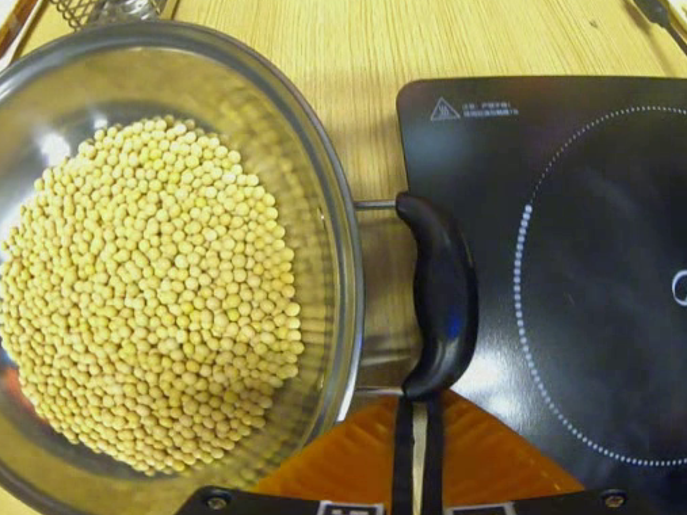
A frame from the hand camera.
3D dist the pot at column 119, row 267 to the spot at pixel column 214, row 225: 57 mm.
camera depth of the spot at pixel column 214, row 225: 198 mm.
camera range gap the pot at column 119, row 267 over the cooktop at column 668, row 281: 51 mm.
